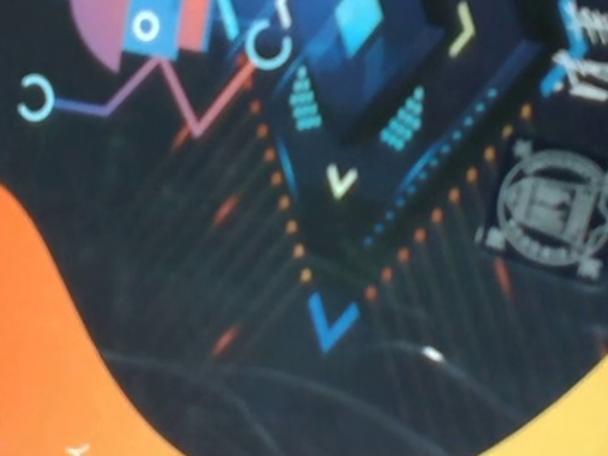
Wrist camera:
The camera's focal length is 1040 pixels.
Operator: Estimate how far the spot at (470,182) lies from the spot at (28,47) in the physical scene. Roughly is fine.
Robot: About 6 centimeters apart.
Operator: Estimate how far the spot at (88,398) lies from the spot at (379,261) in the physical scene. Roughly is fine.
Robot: About 4 centimeters apart.
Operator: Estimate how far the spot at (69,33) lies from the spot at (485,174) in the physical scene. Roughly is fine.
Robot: About 6 centimeters apart.
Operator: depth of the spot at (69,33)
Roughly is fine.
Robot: Somewhere near 13 centimeters.
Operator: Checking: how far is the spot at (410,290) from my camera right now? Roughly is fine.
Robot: About 12 centimeters from the camera.
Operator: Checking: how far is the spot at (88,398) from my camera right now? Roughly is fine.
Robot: It's 14 centimeters away.
